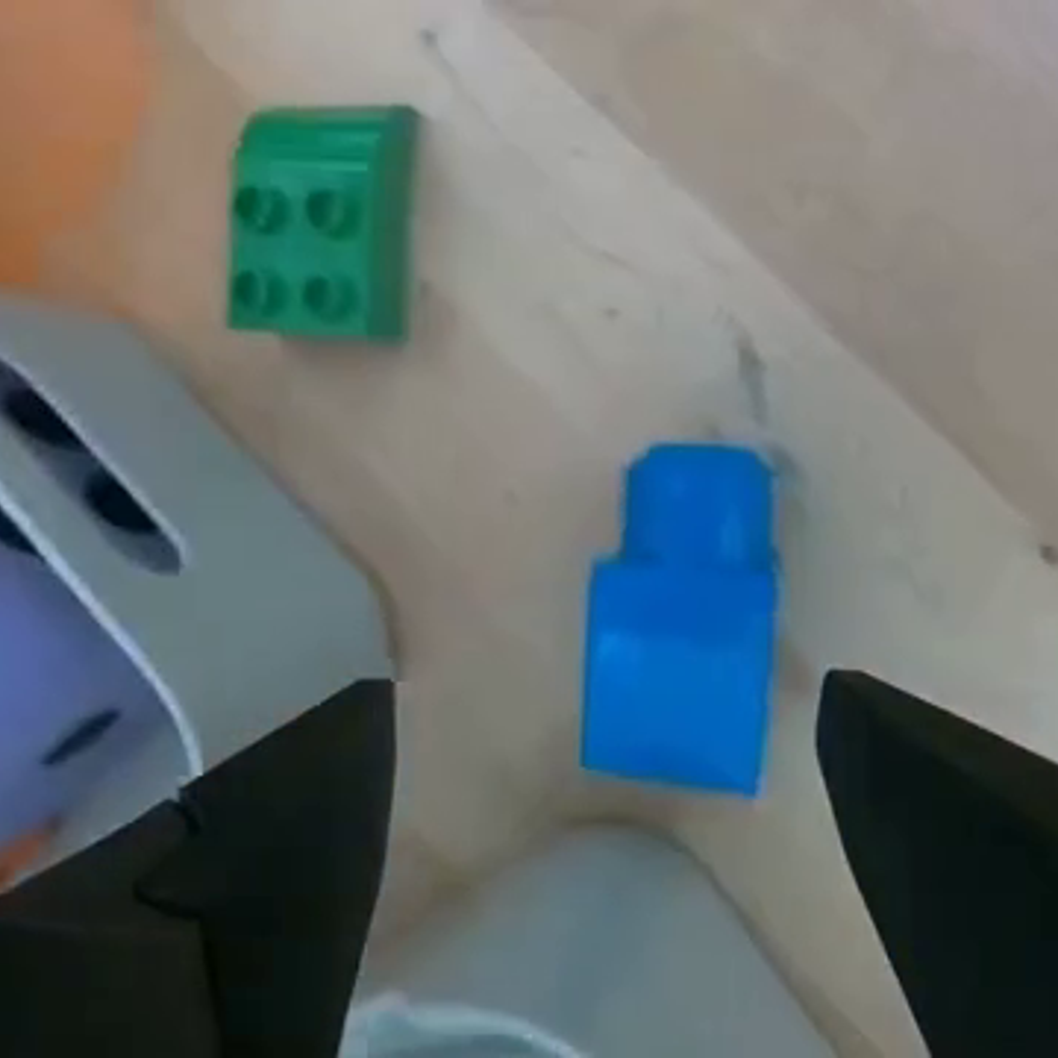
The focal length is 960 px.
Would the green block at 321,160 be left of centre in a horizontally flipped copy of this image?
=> no
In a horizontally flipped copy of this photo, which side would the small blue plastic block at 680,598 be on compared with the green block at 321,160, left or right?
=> left
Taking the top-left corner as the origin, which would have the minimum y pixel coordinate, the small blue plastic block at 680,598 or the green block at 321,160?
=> the green block
